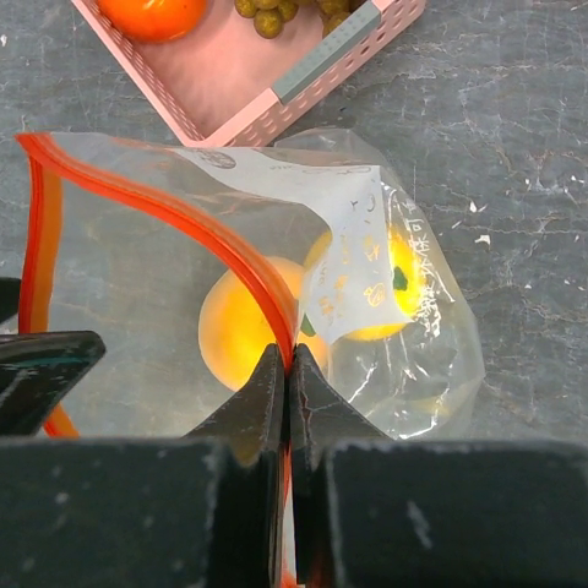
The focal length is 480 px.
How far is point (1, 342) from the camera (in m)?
0.156
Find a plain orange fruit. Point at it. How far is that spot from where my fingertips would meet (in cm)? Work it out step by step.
Where the fingertips would meet: at (287, 349), depth ~ 14.9 cm
Plain orange fruit: at (151, 21), depth ~ 34.9 cm
Forward = object depth - fingertip depth = 34.9 - 14.9 = 20.0 cm
Right of the fingertips ~ -10.3 cm
Down from the fingertips ~ -21.8 cm
Straight-line distance = sqrt(forward**2 + right**2 + down**2) = sqrt(20.0**2 + (-10.3)**2 + (-21.8)**2) = 31.3 cm
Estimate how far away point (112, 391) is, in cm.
39.6
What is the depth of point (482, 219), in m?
0.352
